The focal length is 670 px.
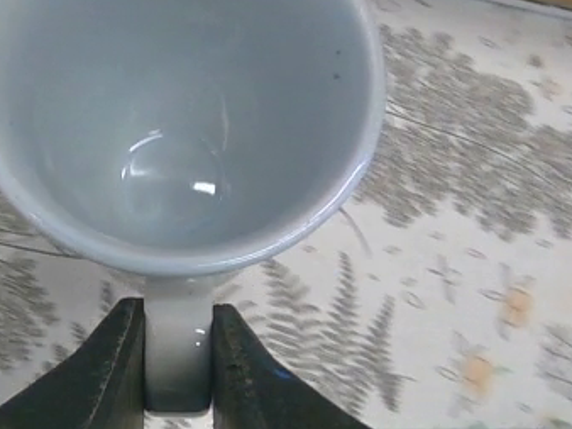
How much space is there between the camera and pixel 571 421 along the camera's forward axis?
1.019ft

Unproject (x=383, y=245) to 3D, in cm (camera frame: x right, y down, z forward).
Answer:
(4.1, 1.4, 30.0)

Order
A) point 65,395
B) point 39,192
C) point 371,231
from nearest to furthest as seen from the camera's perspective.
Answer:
point 65,395 < point 39,192 < point 371,231

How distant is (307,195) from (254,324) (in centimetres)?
15.5

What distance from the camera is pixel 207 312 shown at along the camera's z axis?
0.431 ft

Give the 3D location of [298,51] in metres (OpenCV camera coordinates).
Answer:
(0.002, -0.036, 0.150)

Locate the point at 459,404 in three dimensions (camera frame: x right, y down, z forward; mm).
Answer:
(75, 83, 300)

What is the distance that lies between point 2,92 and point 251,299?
0.176 metres

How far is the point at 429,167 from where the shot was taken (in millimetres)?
309

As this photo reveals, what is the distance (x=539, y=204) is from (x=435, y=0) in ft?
0.338

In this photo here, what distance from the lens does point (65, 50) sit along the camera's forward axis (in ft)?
0.462

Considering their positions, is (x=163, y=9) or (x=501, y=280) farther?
(x=501, y=280)

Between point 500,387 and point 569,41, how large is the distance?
162 millimetres

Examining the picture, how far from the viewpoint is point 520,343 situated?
309 millimetres

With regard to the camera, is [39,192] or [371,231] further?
[371,231]

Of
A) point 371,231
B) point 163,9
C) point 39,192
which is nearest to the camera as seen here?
point 39,192

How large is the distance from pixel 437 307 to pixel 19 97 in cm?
22.0

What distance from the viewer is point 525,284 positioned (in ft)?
1.026

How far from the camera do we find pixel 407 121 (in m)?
0.309

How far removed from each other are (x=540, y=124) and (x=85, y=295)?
0.716 feet

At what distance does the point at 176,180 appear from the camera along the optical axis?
0.572 feet

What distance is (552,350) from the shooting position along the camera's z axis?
312 millimetres
